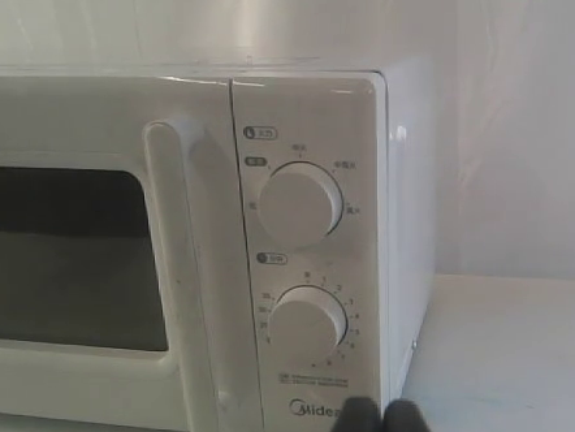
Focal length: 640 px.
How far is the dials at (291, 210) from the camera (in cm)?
33.9
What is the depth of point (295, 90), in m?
0.301
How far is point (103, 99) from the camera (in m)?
0.321
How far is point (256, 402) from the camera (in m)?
0.390
